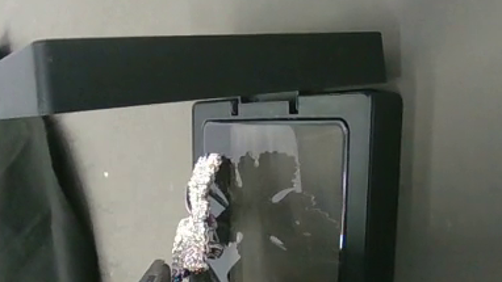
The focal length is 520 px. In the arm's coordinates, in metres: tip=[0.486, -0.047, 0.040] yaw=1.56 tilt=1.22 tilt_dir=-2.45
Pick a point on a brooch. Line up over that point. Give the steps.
Brooch: pixel (201, 214)
Going straight down, the gripper lands at: (238, 260)
Error right in the picture ≈ 0.011 m (measured in the arm's xy plane; from this camera angle, the point appears left of the landing spot)
Error up in the picture ≈ 0.016 m
Picture right, in the arm's axes = (cos(yaw), sin(yaw)) = (cos(1.56), sin(1.56)) = (0.011, 1.000)
Picture up, in the arm's axes = (-sin(yaw), cos(yaw)) = (-1.000, 0.011)
Move = error right × picture right + error up × picture up = 0.011 × (0.011, 1.000) + 0.016 × (-1.000, 0.011) = (-0.016, 0.011) m
New position = tip + move = (0.486, -0.047) + (-0.016, 0.011) = (0.470, -0.036) m
Distance to move = √((-0.016)² + 0.011²) = 0.019 m
Already lined up (within 0.02 m)? 0.019 < 0.02, so yes
